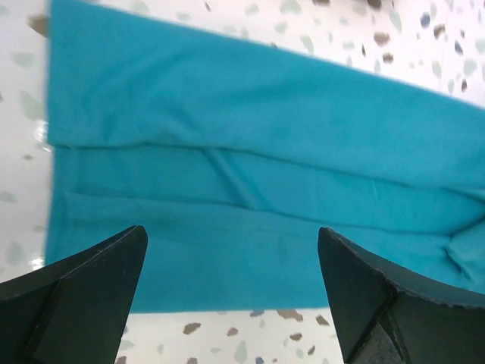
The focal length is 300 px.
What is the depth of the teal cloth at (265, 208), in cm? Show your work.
Physical span ~ 23.6 cm
Edge pixels: (264, 307), (268, 47)
Span in pixels = sqrt((268 - 264)**2 + (307 - 47)**2) = 260 px
Distance from the camera = focal length * physical span / span in pixels = 300 * 23.6 / 260 = 27.2 cm
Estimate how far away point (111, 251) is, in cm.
10.8
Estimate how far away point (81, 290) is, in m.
0.089
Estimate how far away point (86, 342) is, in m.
0.092
